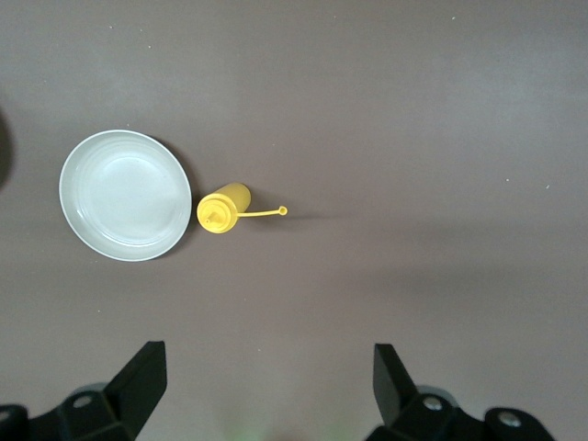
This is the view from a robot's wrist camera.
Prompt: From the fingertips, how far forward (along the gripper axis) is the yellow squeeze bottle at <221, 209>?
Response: 0.246 m

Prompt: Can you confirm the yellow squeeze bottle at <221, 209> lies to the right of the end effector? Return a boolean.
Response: False

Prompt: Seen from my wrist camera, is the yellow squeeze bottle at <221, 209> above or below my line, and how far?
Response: Up by 0.046 m

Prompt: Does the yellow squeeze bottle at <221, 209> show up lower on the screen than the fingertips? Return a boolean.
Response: False

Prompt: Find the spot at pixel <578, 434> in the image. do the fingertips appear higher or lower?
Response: Higher

